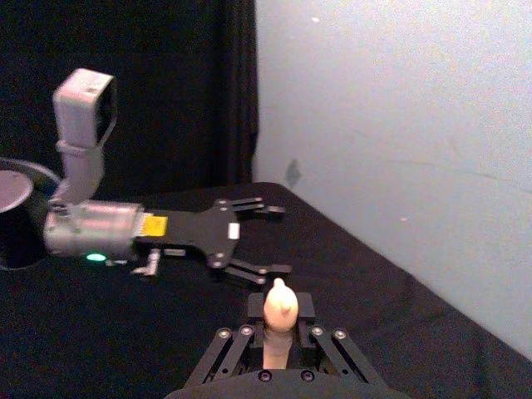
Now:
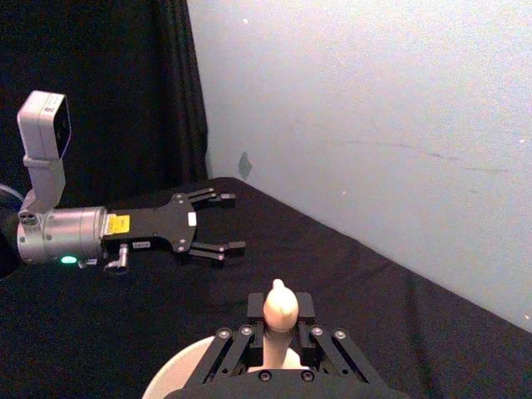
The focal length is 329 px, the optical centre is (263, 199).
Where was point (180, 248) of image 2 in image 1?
[216, 264]
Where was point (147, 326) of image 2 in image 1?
[169, 339]
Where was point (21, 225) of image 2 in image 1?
[51, 214]
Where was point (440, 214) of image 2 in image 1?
[528, 264]
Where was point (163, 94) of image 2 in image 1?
[218, 90]
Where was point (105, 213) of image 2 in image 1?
[141, 211]
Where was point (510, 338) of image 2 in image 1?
out of view
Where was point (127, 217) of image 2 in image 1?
[164, 219]
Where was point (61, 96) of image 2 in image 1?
[109, 78]
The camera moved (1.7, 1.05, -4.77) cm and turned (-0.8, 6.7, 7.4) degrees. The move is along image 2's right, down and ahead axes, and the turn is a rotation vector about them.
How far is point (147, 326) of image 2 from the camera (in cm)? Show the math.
Same point in image 1: (169, 339)
Lens distortion: small
Corrected for the turn = (169, 339) rotated by (0.8, -6.7, -7.4) degrees = (146, 353)
Parallax in y = 353 - 326 = 27 px
Pixels from centre = 353 - 199 = 154 px
Depth = (focal length * move down - pixels from centre * move ahead) / parallax = (329 * 1.05 - 154 * (-4.77)) / 27 = (345.45 - (-734.58)) / 27 = 1080.03 / 27 = 40.0 cm
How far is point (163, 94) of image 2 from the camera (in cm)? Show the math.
Same point in image 1: (218, 90)
Lens distortion: small
Corrected for the turn = (218, 90) rotated by (0.8, -6.7, -7.4) degrees = (163, 91)
Parallax in y = 91 - 94 = -3 px, too small to triangulate
Depth ≈ 92.6 cm
